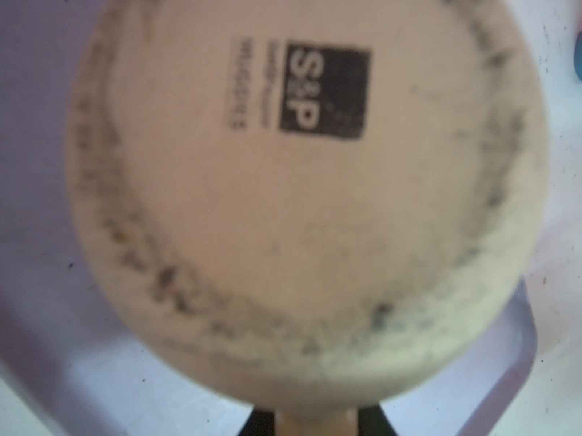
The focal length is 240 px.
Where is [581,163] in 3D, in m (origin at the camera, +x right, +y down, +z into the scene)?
(0.319, -0.056, 0.235)

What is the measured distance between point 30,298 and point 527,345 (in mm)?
339

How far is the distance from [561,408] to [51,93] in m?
0.482

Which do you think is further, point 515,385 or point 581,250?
point 581,250

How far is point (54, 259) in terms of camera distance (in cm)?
10.1

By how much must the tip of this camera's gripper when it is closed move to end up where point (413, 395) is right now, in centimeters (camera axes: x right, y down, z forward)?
(7.8, 6.9, 7.3)

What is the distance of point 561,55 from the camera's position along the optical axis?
21.2cm

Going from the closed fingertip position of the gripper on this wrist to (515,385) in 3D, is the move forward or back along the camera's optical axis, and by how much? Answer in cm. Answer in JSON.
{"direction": "forward", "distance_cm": 10.3}

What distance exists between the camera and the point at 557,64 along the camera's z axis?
0.211 meters

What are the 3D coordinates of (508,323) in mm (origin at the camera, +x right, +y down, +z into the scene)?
(194, 88, 199)

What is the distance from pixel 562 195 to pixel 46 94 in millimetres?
390

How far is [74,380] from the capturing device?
10.5cm

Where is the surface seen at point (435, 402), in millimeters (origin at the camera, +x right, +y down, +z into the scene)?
(109, 130, 175)

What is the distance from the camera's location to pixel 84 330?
4.14 inches

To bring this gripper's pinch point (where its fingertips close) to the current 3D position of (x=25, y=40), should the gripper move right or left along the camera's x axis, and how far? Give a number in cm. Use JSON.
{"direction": "left", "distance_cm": 10.0}

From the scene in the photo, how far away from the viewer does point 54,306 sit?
10.2cm

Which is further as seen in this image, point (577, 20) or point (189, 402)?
point (577, 20)

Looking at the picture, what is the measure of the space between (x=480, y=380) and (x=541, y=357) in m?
0.102

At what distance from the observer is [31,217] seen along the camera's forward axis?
0.098 metres

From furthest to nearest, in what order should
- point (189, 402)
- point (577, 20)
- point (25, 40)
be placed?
point (577, 20)
point (189, 402)
point (25, 40)

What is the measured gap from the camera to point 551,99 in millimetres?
210

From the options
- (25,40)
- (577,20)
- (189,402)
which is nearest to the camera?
(25,40)

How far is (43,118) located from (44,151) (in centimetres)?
1.1

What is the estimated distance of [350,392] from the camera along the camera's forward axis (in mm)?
51

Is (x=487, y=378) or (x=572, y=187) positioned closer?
(x=487, y=378)

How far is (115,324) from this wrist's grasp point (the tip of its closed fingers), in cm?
8.2

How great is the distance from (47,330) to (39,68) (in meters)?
0.089
